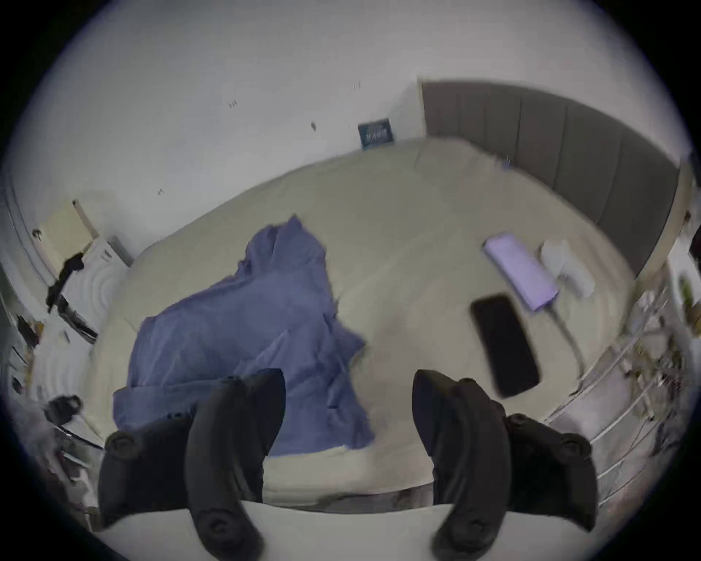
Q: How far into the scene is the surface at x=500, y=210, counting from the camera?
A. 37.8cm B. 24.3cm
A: A. 37.8cm
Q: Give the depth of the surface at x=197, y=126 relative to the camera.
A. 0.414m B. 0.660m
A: B. 0.660m
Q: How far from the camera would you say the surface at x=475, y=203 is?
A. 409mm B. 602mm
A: A. 409mm
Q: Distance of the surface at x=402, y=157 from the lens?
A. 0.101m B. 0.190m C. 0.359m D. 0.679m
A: D. 0.679m
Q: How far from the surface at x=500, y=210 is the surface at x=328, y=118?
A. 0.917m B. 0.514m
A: A. 0.917m
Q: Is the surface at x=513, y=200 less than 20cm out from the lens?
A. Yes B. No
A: B. No
